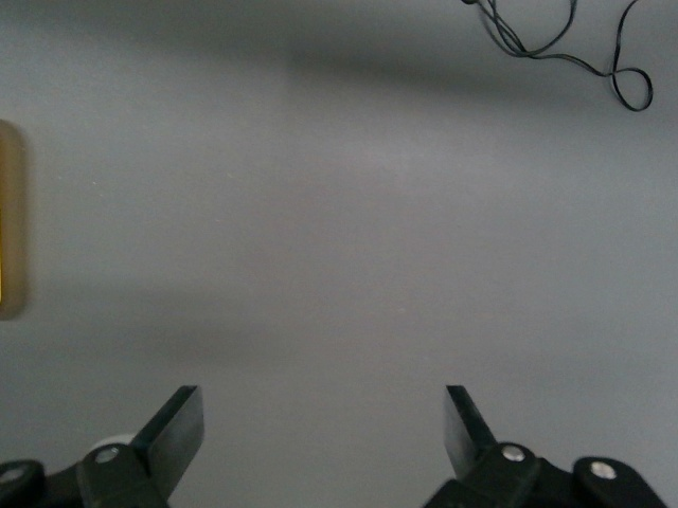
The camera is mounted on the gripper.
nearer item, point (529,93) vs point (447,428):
point (447,428)
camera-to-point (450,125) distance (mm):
565
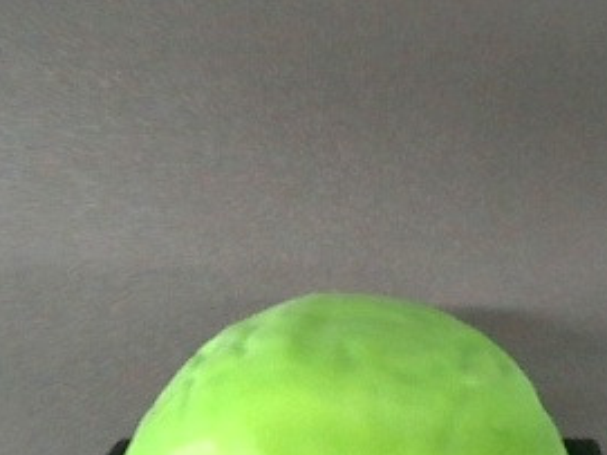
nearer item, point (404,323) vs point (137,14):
point (404,323)
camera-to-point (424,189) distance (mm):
185
